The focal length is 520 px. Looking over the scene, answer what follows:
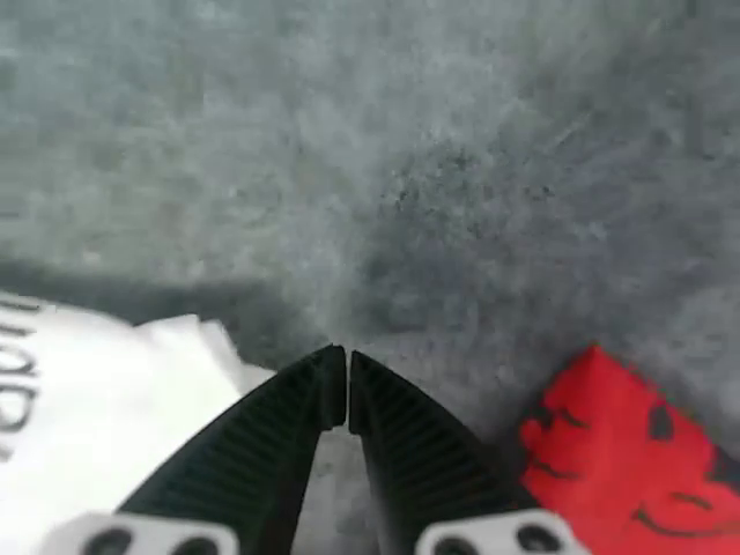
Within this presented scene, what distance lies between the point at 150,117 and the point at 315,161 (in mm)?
39

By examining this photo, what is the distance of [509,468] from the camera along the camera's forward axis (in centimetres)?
9.1

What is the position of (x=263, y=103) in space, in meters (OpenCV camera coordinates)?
(-0.028, -0.041, 0.123)

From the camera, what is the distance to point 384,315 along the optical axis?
0.458ft

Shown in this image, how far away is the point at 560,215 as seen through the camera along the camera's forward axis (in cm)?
13.5

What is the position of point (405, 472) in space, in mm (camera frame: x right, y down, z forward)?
(4, 34, 91)

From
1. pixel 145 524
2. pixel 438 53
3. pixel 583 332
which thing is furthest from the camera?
pixel 583 332

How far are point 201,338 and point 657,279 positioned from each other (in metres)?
0.12

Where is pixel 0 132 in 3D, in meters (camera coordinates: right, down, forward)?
(-0.089, -0.034, 0.121)

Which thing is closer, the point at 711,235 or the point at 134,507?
the point at 134,507

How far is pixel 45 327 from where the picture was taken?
13.1 cm

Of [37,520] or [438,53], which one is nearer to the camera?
[438,53]

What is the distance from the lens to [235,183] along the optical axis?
12.8cm

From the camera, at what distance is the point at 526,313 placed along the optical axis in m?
0.14

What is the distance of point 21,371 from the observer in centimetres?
13.4

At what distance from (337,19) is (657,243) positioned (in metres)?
0.10

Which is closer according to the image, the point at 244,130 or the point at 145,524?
the point at 145,524

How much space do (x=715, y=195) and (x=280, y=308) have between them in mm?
117

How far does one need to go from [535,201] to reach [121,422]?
124 mm

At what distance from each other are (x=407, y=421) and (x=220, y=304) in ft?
0.20

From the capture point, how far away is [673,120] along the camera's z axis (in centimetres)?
13.0

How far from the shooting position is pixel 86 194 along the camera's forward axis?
0.13m

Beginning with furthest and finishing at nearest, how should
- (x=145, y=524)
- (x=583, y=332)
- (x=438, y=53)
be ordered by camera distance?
(x=583, y=332), (x=438, y=53), (x=145, y=524)
